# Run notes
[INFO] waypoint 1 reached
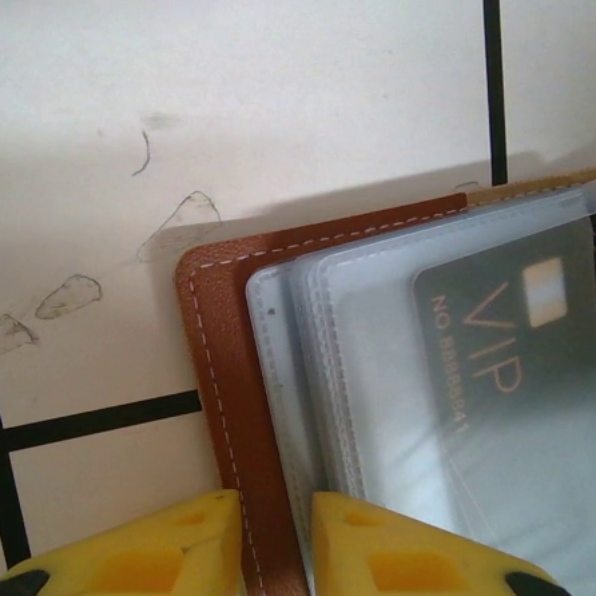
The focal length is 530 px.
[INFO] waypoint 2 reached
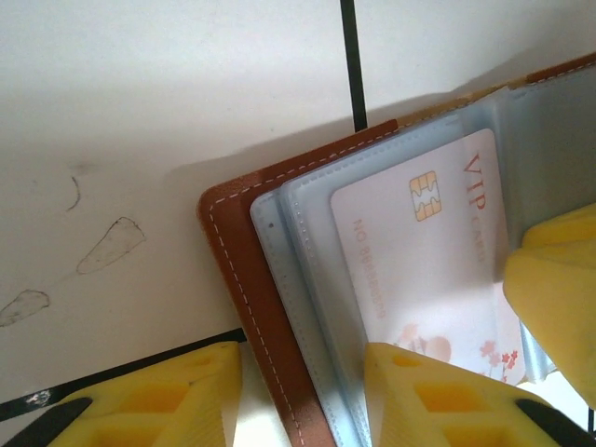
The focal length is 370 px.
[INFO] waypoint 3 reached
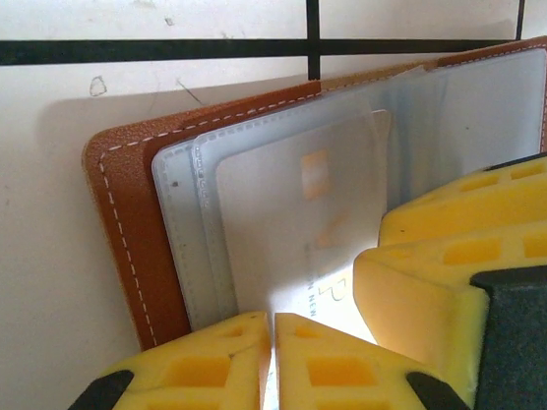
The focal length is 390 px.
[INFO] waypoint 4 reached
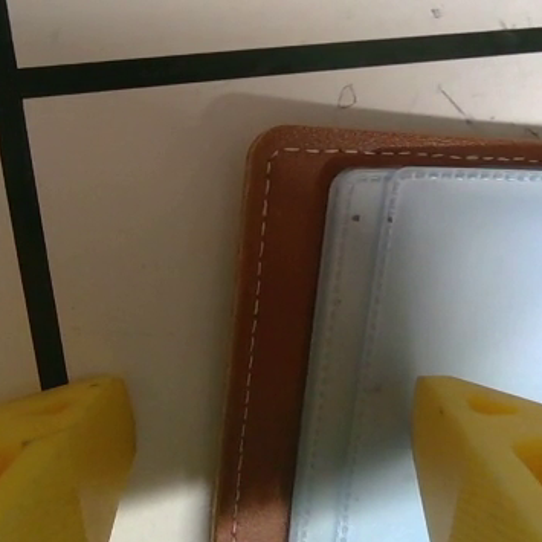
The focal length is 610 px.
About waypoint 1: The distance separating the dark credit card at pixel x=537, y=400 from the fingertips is 53 millimetres.
